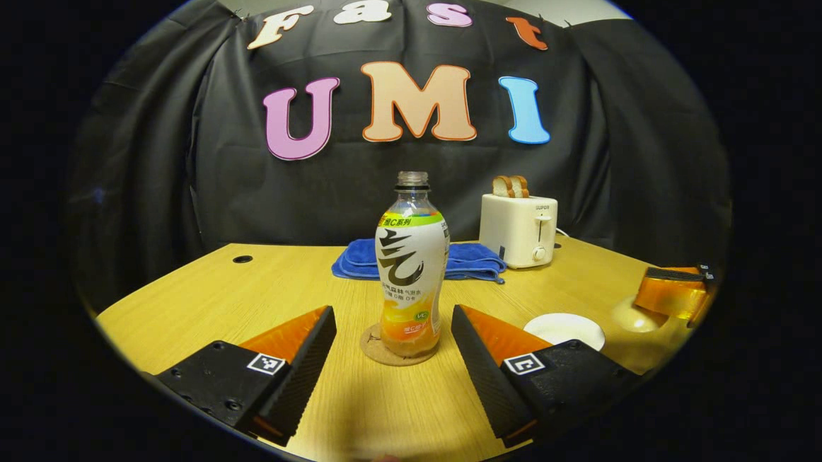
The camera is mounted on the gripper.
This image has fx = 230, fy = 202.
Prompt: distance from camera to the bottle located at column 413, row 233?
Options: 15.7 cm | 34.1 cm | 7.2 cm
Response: 15.7 cm

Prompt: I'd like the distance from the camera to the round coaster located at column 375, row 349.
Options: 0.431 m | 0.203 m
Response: 0.203 m

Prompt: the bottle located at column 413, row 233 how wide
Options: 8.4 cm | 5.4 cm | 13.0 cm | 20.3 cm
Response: 5.4 cm

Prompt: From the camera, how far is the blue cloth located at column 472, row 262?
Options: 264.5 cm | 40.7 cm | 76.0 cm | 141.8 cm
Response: 40.7 cm

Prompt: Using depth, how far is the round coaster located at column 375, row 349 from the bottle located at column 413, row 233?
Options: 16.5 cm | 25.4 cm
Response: 16.5 cm

